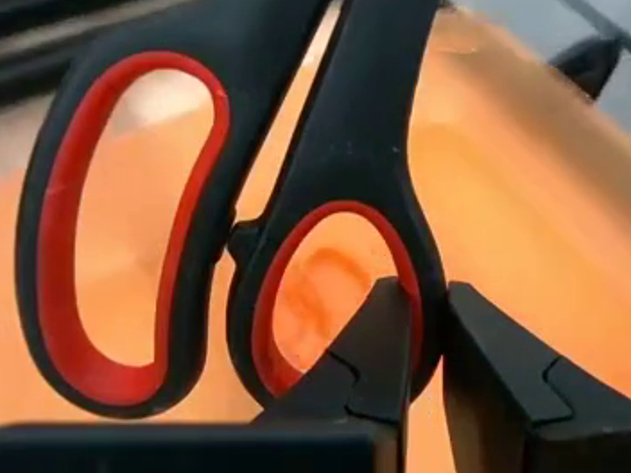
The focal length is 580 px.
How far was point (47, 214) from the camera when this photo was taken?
0.093 meters

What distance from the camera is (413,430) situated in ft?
0.734

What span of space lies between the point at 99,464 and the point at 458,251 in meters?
0.254

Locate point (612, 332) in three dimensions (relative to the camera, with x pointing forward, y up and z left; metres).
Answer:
(0.255, -0.044, -0.135)

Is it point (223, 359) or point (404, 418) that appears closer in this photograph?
point (404, 418)

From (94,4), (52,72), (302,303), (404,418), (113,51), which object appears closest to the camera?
(404,418)

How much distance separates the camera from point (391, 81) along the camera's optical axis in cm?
8.8

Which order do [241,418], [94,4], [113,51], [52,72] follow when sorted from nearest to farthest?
[113,51] < [241,418] < [52,72] < [94,4]

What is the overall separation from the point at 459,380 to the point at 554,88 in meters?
0.221

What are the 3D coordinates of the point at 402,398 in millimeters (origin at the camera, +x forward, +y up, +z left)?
(65, -18, -10)

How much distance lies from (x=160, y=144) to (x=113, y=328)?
0.098 meters

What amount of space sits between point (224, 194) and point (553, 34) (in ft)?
6.420

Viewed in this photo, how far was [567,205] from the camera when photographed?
28.4 cm

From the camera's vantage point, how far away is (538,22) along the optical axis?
1.801m

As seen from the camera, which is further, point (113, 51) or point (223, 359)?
point (223, 359)

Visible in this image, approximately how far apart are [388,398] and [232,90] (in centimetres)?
5.1

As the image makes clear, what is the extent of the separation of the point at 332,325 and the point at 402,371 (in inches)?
7.22

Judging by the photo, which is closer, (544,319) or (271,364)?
(271,364)

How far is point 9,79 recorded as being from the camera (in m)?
0.310

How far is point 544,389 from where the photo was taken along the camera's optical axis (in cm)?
6.3

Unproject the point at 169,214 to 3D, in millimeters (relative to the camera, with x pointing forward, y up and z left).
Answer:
(279, 11, 67)

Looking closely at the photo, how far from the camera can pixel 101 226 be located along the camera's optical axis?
0.275m

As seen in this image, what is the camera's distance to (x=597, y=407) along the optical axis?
0.194 feet
